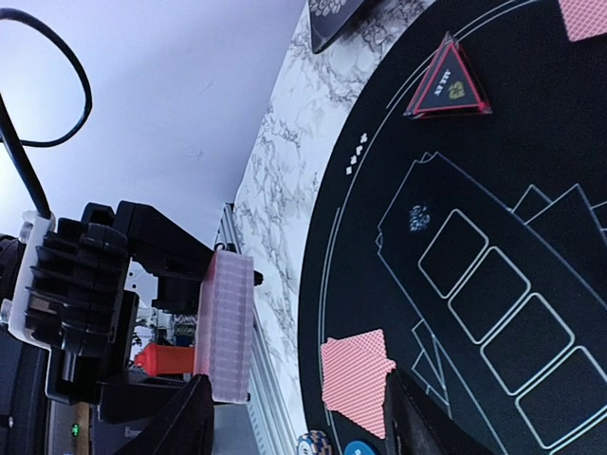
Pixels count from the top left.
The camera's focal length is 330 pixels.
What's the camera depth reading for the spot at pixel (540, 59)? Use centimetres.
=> 13 centimetres.
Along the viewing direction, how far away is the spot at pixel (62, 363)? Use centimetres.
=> 11 centimetres.
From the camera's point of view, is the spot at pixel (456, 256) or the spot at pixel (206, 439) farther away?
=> The spot at pixel (456, 256).
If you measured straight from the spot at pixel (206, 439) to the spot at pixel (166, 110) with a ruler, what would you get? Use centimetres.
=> 58 centimetres.
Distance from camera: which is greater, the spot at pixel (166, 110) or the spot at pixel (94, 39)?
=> The spot at pixel (166, 110).
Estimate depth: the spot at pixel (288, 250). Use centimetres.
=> 39 centimetres.
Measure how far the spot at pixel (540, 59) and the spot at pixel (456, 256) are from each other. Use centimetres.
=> 12 centimetres.
